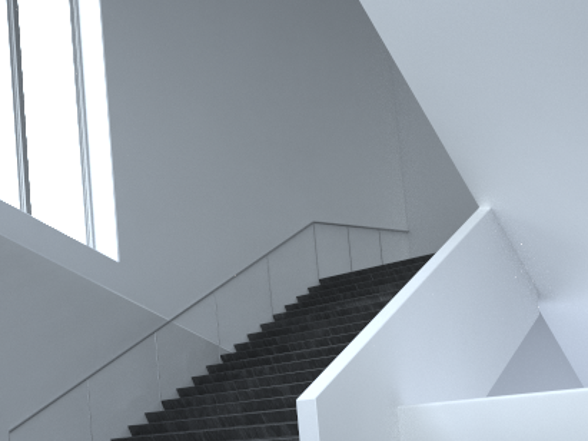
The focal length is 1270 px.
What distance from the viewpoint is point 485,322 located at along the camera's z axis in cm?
1689

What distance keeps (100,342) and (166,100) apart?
4434 mm

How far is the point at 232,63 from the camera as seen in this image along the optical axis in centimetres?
2313

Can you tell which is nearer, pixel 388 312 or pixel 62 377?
pixel 388 312

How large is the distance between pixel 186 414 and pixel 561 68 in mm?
8223

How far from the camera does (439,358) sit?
15.3 m

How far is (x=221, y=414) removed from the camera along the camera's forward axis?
18.4m

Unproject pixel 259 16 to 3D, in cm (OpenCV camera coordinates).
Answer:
(-63, -382, 2402)

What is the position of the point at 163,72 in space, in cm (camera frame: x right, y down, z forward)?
(-217, -248, 2163)

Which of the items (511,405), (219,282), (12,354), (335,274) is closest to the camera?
(511,405)

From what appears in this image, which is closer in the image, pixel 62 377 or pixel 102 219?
pixel 62 377

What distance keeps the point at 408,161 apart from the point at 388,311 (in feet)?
42.0

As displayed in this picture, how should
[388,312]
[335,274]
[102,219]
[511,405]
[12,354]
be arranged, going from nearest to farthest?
[511,405] → [388,312] → [12,354] → [102,219] → [335,274]

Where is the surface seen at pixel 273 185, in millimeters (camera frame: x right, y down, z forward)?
(-357, -645, 23519)

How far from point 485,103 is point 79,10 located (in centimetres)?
817

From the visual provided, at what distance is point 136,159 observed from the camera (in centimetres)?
2076

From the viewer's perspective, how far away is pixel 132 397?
1982 cm

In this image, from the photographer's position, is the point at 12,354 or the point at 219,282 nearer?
the point at 12,354

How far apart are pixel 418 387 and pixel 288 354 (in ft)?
16.4

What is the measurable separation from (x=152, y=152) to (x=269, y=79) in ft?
12.3

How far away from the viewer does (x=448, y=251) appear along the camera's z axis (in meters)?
16.2

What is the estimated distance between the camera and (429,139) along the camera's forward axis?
26465mm

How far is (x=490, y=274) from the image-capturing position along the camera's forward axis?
1731cm
